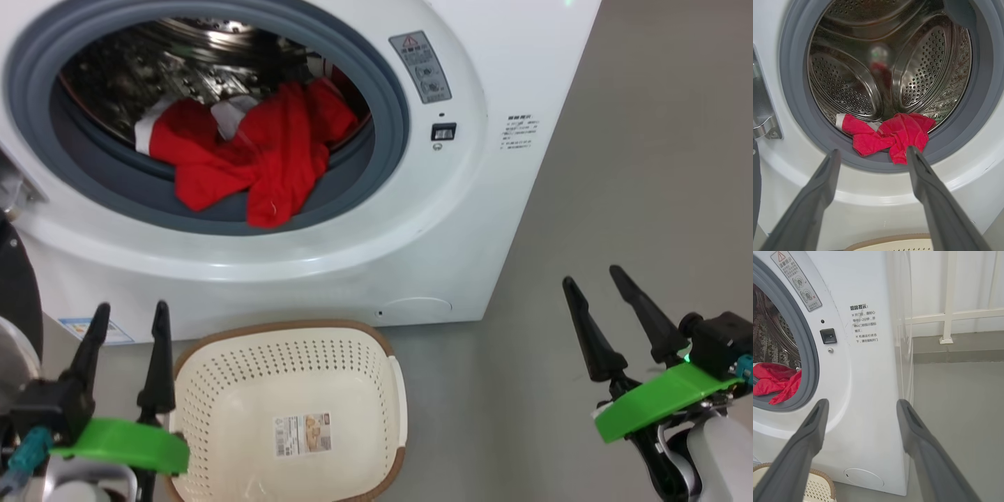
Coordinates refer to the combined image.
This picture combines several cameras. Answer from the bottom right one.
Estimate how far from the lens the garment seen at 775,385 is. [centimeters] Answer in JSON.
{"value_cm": 37.7}

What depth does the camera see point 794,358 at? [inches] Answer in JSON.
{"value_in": 23.0}

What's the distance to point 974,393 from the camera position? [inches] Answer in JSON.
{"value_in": 29.0}

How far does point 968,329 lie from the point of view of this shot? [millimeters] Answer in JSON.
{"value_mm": 986}

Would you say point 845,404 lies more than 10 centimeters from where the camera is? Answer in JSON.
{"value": true}

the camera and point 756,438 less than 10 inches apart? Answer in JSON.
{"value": false}

